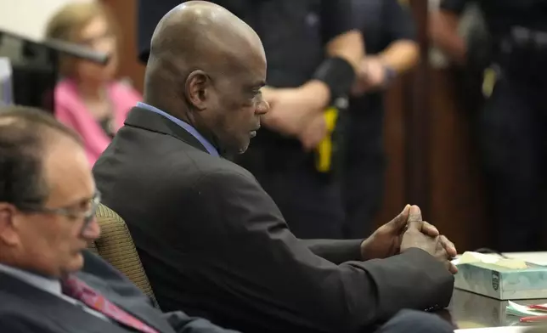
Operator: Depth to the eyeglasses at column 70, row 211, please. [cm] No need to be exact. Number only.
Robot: 253
